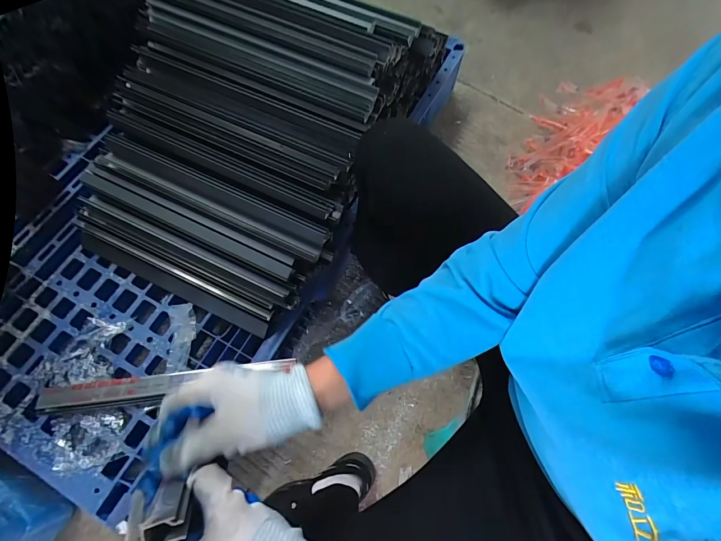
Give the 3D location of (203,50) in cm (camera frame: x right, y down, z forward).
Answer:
(-25.4, -35.5, 56.6)

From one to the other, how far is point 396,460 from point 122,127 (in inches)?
31.54

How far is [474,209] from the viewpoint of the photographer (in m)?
0.530

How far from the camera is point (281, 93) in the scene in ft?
1.823

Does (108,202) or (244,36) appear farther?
(108,202)

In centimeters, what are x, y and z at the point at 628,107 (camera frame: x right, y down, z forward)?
(53.0, -32.2, 69.4)

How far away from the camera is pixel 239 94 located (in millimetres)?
547

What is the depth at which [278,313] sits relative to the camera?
0.662m

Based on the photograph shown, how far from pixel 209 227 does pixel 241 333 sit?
0.667ft

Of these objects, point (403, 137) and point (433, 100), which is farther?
point (433, 100)

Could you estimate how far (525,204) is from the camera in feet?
2.874

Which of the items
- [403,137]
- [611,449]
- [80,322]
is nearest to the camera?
[611,449]

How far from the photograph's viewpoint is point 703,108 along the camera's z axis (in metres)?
0.184

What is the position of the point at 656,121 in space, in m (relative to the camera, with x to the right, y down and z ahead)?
(0.173, -0.087, 0.205)

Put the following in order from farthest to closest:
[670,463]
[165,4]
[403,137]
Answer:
[165,4], [403,137], [670,463]

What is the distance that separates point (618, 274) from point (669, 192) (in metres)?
0.058

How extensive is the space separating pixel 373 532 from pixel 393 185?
423 millimetres

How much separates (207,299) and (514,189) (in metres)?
0.755

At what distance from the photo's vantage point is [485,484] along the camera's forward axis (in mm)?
397

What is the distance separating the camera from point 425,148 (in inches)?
18.87

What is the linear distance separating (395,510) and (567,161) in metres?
0.807

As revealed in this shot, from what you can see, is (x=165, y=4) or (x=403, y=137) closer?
(x=403, y=137)

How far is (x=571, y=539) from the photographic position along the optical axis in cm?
34.7
